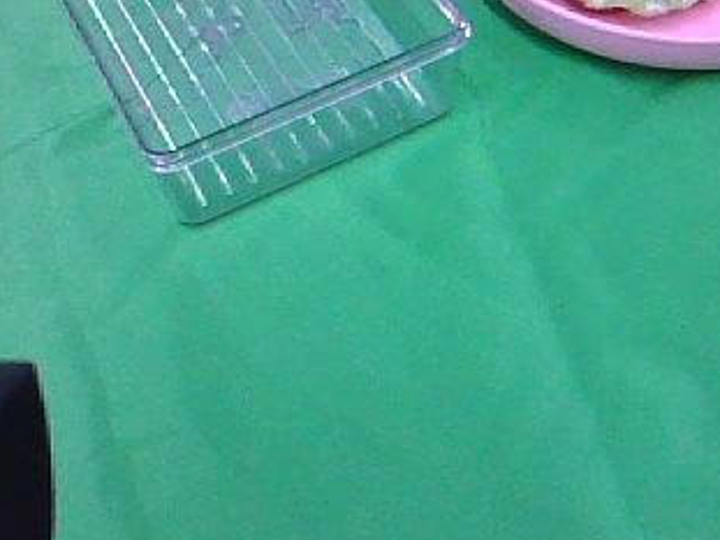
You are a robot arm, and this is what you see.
[request] For this image, determine the depth of pixel [533, 383].
[reply] ~39.6 cm.
[request] What is the distance between the camera and pixel [600, 186]?
[reply] ~44.0 cm.
[request] How far is pixel [394, 325] located from pixel [522, 198]?
[reply] ~7.4 cm.
[request] What distance separates pixel [65, 70] from the camera?
[reply] ~49.4 cm.
[request] distance from camera to pixel [531, 369]?
[reply] ~39.8 cm.
[request] Given 6 cm, is pixel [38, 432] nearer the camera than that? Answer yes or no.
[reply] No.
[request] Any idea how far pixel [531, 369] is from pixel [65, 70]?
[reply] ~24.2 cm.
